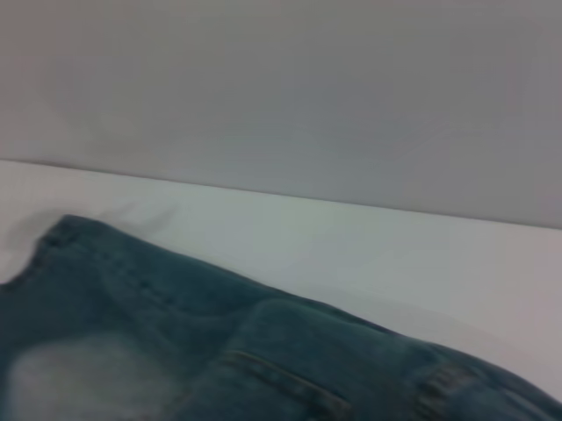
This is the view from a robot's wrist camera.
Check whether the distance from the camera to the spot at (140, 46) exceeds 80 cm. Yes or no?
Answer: No
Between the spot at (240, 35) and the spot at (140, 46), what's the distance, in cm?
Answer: 9.4
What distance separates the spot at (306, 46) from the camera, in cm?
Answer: 32.5
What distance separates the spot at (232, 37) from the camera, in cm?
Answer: 34.9
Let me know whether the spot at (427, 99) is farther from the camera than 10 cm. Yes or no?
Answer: Yes
